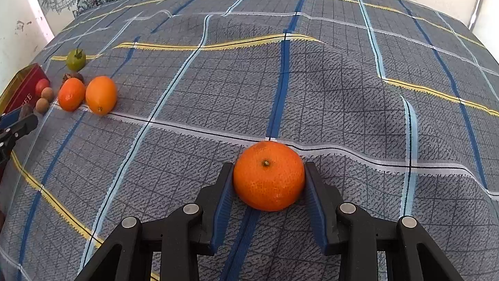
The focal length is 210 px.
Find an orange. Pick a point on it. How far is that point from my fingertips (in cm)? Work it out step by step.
Where the fingertips would meet: pixel (269, 171), depth: about 12.9 cm
Orange: pixel (269, 175), depth: about 9.9 cm
Ahead = object depth - fingertip depth = 9.9 - 12.9 = -3.0 cm
Right of the fingertips: about 0.0 cm
Down from the fingertips: about -0.6 cm
Total distance = sqrt(ahead^2 + right^2 + down^2) = sqrt((-3.0)^2 + 0.0^2 + (-0.6)^2) = 3.1 cm
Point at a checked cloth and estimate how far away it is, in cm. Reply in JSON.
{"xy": [335, 72], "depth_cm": 16.1}
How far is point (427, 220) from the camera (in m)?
0.090
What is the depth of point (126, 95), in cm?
18.5
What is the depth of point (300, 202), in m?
0.114
